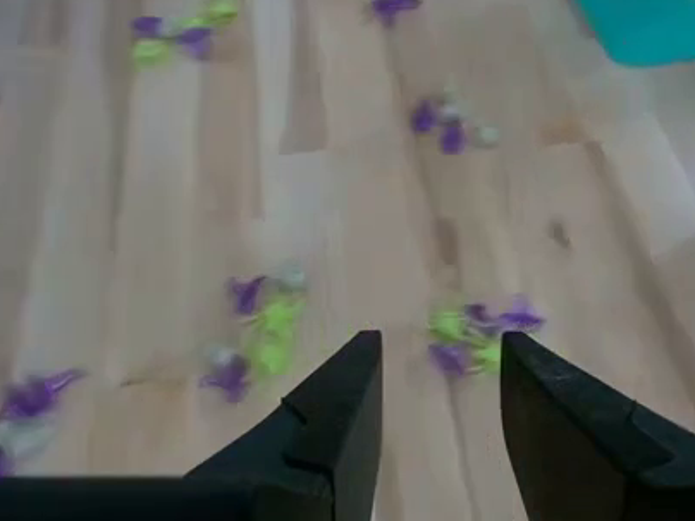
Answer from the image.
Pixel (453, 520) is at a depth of 9.7 in.
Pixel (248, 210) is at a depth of 13.5 in.
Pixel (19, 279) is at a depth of 13.0 in.
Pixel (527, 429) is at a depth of 3.4 in.
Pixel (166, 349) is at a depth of 11.8 in.
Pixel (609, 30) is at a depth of 15.0 in.
